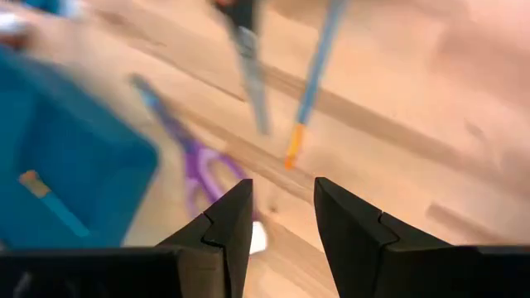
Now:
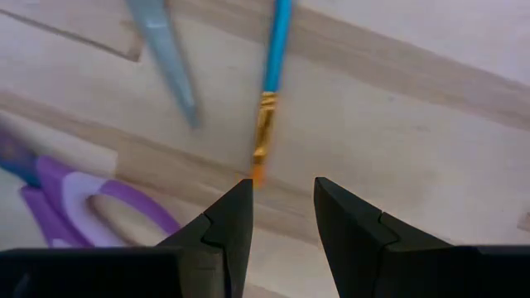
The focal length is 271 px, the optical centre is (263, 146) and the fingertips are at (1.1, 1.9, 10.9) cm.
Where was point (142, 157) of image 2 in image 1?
[237, 145]
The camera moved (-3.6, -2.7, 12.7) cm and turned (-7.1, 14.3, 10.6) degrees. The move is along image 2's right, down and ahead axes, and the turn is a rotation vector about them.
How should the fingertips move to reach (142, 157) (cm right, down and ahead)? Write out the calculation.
In image 1: (237, 145)
Lens distortion: small
Without the rotation = (237, 145) rotated by (7.1, -14.3, -10.6) degrees = (162, 122)
Disparity in y = 122 − 157 = -35 px
Pixels from centre = 122 − 146 = -24 px
Depth = (focal length × move down − pixels from centre × move ahead) ÷ disparity = (271 × (-2.7) − (-24) × 12.7) ÷ (-35) = (-731.7 − (-304.8)) ÷ (-35) = -426.9 ÷ (-35) = 12.2 cm
Right of the camera = (x − centre x) × depth ÷ focal length = (142 − 263) × 12.2 ÷ 271 = -5.4 cm
Down from the camera = (y − centre y) × depth ÷ focal length = (157 − 146) × 12.2 ÷ 271 = 0.5 cm
From the fingertips = (right, down, depth) − fingertips = (-5.4, 0.5, 12.2) − (1.1, 1.9, 10.9) = (-6.5, -1.4, 1.3) cm
Would the fingertips close on that exact spot? no
